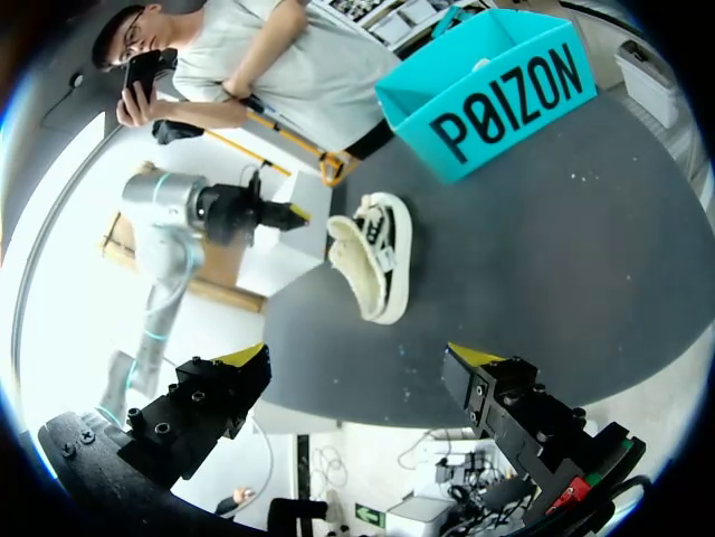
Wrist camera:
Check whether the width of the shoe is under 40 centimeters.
yes
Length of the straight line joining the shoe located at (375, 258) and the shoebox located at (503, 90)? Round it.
34 centimeters
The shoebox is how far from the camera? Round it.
22 centimeters
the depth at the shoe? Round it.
37 centimeters
